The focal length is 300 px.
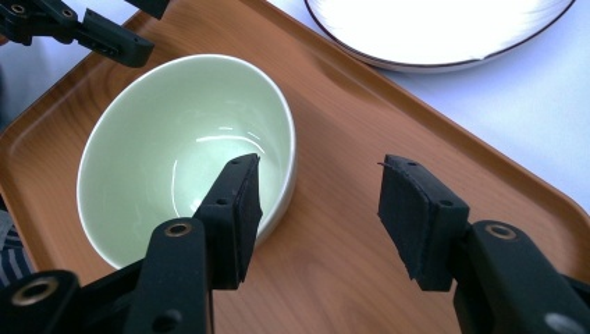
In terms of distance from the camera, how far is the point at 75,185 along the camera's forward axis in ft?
0.80

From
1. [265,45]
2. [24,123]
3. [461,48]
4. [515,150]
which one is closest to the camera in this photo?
[515,150]

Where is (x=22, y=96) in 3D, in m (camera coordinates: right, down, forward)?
(-0.266, -0.069, 0.295)

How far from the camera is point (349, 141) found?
0.674ft

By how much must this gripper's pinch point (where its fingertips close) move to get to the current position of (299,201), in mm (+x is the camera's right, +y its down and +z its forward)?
(-5, 16, 86)

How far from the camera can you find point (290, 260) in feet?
0.61

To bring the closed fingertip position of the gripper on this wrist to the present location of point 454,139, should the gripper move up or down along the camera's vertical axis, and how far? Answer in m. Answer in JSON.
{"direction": "up", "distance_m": 0.023}

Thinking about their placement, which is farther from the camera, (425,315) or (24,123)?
(24,123)

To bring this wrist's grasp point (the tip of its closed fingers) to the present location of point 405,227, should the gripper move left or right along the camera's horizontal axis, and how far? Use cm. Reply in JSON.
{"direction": "right", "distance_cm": 2.3}

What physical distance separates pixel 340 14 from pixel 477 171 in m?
0.15

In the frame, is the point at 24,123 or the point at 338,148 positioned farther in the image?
the point at 24,123

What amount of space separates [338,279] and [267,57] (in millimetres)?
175

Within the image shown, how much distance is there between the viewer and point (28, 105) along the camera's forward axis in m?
0.29

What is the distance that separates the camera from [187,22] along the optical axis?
278mm

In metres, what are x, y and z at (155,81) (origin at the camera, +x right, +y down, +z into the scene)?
(-0.083, -0.051, 0.179)

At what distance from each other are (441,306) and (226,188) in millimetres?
144

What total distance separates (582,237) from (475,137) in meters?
0.07

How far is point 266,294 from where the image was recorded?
18.3cm

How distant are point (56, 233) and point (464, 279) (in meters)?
0.28

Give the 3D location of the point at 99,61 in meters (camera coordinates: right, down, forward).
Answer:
(-0.183, -0.098, 0.281)

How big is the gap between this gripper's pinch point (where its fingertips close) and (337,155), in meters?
0.10

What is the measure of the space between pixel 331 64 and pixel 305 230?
125 mm

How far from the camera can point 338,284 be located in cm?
17.6

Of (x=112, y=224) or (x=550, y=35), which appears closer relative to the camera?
(x=112, y=224)

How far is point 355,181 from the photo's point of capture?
195mm

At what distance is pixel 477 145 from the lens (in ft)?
0.57

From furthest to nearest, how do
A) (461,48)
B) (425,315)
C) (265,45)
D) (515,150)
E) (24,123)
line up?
(24,123), (265,45), (461,48), (515,150), (425,315)
